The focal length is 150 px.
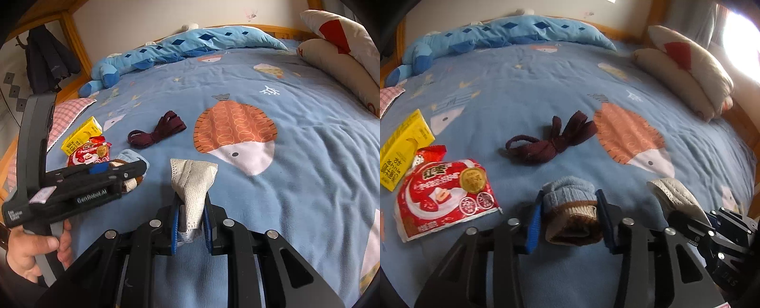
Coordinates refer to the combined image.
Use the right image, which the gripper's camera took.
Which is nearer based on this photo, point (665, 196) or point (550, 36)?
point (665, 196)

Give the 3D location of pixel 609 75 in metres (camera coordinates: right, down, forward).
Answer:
(0.126, -0.271, 0.409)

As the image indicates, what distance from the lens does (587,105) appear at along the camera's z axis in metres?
0.246

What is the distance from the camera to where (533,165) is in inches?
6.21

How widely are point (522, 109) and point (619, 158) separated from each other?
164mm

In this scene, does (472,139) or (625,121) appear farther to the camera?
(625,121)

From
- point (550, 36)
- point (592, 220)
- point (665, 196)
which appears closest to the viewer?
point (592, 220)

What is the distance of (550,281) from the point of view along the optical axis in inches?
3.38

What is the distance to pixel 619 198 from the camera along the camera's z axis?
144mm

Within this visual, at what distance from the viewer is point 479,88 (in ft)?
0.823

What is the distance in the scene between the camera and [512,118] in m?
0.197

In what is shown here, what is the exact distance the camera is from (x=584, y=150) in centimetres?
18.6

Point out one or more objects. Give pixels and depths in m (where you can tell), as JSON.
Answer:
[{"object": "rolled blue-and-brown sock", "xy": [571, 213], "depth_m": 0.087}, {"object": "red snack wrapper", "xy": [444, 196]}, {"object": "yellow drink carton", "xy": [402, 152]}, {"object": "blue plush toy", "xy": [498, 35]}, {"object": "dark maroon knotted strip", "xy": [551, 145], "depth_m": 0.161}, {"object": "blue fish-print blanket", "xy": [617, 71], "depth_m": 0.467}]

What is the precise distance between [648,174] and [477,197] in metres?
0.197

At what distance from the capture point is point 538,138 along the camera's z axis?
17.9 cm

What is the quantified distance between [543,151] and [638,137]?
0.520 feet

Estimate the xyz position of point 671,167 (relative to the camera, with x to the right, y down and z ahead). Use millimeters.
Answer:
(160, 14, 191)

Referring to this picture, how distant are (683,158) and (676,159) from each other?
0.085 feet
